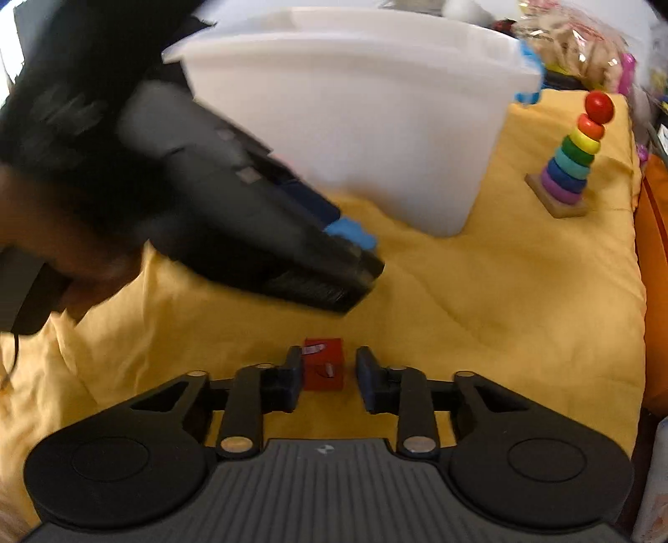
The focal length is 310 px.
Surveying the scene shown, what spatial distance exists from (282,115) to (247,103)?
31mm

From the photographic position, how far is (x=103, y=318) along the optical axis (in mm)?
179

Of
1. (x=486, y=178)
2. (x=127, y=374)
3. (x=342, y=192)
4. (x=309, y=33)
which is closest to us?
(x=309, y=33)

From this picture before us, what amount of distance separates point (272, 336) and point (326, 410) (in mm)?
52

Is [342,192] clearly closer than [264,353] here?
No

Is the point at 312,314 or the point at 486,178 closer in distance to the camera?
the point at 312,314

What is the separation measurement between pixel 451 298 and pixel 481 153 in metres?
0.086

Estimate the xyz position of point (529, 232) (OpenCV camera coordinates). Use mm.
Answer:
(158, -39, 211)

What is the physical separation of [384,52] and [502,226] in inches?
6.33

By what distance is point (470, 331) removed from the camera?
0.162 metres

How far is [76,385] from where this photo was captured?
14.5cm

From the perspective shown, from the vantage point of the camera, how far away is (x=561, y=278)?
0.588ft

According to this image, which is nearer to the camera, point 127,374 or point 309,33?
point 309,33

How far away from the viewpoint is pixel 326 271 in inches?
4.22

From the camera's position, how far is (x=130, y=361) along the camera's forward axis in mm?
160

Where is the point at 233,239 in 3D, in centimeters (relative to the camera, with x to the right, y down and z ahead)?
(-2.9, -1.2, 8.9)

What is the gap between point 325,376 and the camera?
146 mm

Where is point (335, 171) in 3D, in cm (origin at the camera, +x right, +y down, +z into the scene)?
(0.3, -7.8, 21.2)

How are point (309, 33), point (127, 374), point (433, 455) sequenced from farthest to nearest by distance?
point (127, 374) → point (309, 33) → point (433, 455)

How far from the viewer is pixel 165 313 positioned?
0.594 ft

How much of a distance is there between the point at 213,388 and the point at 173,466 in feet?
0.153

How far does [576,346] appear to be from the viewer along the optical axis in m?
0.149

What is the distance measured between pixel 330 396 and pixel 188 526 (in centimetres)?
12.2
